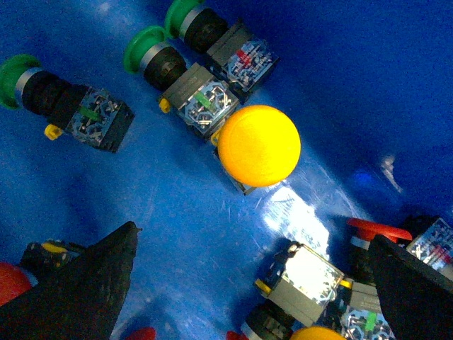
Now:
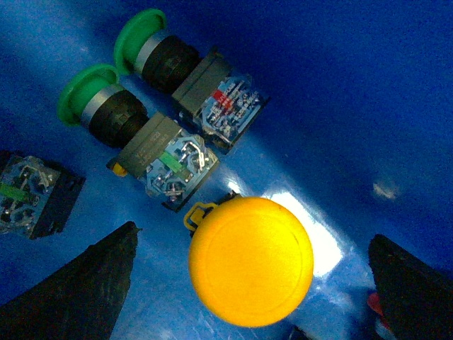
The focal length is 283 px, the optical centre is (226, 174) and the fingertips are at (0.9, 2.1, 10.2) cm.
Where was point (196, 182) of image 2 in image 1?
[220, 115]
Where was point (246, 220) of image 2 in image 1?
[256, 116]
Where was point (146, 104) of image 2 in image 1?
[186, 60]
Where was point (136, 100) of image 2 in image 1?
[179, 55]
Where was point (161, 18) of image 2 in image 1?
out of view
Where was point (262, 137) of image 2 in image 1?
[274, 93]
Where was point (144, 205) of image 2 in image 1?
[178, 136]
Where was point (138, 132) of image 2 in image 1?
[180, 76]
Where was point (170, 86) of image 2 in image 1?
[205, 46]
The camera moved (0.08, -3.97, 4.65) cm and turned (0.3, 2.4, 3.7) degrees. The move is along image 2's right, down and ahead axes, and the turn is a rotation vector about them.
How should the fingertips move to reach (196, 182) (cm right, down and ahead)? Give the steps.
Same point in image 1: (220, 115)
Lens distortion: small
Corrected for the turn = (220, 115) rotated by (-0.3, -2.4, -3.7) degrees = (204, 117)
Disparity in y = 117 − 182 = -65 px
Pixels from centre = 117 − 174 = -57 px
Depth = (focal length × move down − pixels from centre × move ahead) / disparity = (283 × (-3.97) − (-57) × 4.65) / (-65) = (-1123.51 − (-265.05)) / (-65) = -858.46 / (-65) = 13.2 cm
Right of the camera = (x − centre x) × depth / focal length = (196 − 226) × 13.2 / 283 = -1.4 cm
Down from the camera = (y − centre y) × depth / focal length = (182 − 174) × 13.2 / 283 = 0.4 cm
Offset = (right, down, depth) − fingertips = (-1.4, 0.4, 13.2) − (0.9, 2.1, 10.2) = (-2.3, -1.7, 3.0) cm
Between the fingers? no
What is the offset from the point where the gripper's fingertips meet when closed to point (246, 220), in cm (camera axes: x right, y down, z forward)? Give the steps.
Same point in image 1: (256, 116)
Lens distortion: small
Corrected for the turn = (256, 116) rotated by (-0.3, -2.4, -3.7) degrees = (240, 116)
Disparity in y = 116 − 220 = -104 px
Pixels from centre = 116 − 174 = -58 px
Depth = (focal length × move down − pixels from centre × move ahead) / disparity = (283 × (-3.97) − (-58) × 4.65) / (-104) = (-1123.51 − (-269.7)) / (-104) = -853.81 / (-104) = 8.2 cm
Right of the camera = (x − centre x) × depth / focal length = (246 − 226) × 8.2 / 283 = 0.6 cm
Down from the camera = (y − centre y) × depth / focal length = (220 − 174) × 8.2 / 283 = 1.3 cm
Offset = (right, down, depth) − fingertips = (0.6, 1.3, 8.2) − (0.9, 2.1, 10.2) = (-0.3, -0.8, -2.0) cm
Between the fingers? maybe
